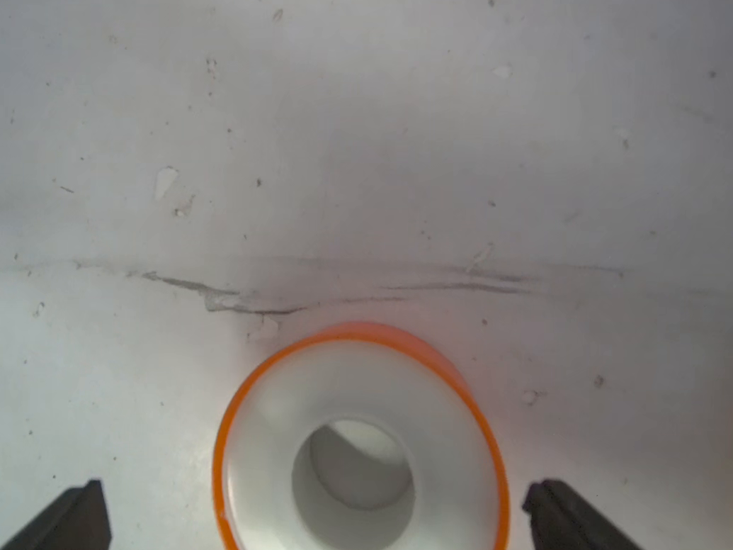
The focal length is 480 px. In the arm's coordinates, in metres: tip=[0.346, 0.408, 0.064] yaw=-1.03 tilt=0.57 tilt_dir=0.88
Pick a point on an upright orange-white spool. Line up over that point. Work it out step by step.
Upright orange-white spool: at (446, 487)
Going straight down, the gripper lands at: (345, 434)
Gap right in the image ~ 0.027 m
Gap up in the image ~ -0.003 m
Image right, in the arm's axes = (cos(yaw), sin(yaw)) = (cos(-1.03), sin(-1.03)) = (0.515, -0.857)
Image up, in the arm's axes = (-sin(yaw), cos(yaw)) = (0.857, 0.515)
Move = gap right * image right + gap up * image up = 0.027 * (0.515, -0.857) + (-0.003) * (0.857, 0.515) = (0.011, -0.025) m
New position = tip + move = (0.346, 0.408) + (0.011, -0.025) = (0.357, 0.383) m
Distance to move = sqrt(0.011**2 + (-0.025)**2) = 0.027 m
Already lined up (within 0.02 m)? 0.027 >= 0.02, so no
